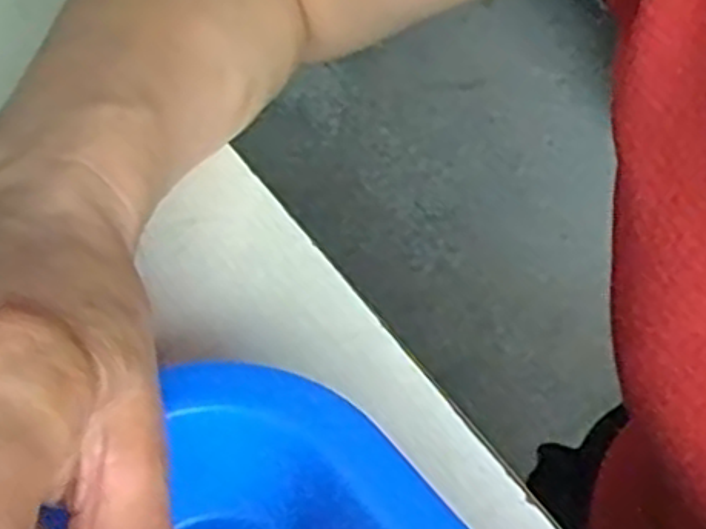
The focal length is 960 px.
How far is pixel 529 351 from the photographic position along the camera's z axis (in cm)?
117.0

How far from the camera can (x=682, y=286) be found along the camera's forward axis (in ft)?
0.774

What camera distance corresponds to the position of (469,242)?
132.4cm

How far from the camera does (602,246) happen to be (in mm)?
1303

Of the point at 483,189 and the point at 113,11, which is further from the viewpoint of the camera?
the point at 483,189

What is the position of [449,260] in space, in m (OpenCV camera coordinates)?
(0.129, -0.005, 1.297)

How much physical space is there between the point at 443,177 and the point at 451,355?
356 mm

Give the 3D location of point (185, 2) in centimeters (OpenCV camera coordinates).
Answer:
(-5.5, -8.5, 31.2)

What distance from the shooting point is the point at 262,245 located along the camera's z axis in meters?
0.304

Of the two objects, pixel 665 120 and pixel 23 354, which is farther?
pixel 665 120

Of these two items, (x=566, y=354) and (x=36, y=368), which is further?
(x=566, y=354)

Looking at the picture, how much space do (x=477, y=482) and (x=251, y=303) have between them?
8.6 cm

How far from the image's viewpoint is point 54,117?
0.244 meters

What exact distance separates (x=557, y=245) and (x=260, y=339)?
3.536 ft

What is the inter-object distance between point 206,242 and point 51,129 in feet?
0.255

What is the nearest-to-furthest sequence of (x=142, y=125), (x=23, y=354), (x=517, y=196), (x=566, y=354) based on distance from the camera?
(x=23, y=354) → (x=142, y=125) → (x=566, y=354) → (x=517, y=196)

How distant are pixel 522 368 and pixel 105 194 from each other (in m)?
0.973

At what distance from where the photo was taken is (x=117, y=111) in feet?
0.811

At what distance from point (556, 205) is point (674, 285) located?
115.8 centimetres

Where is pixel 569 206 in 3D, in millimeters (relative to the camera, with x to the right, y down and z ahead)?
(303, -81, 1369)

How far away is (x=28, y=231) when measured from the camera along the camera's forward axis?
0.658 feet

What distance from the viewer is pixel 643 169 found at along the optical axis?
25.7 cm

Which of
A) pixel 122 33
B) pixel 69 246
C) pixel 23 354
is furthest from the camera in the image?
pixel 122 33
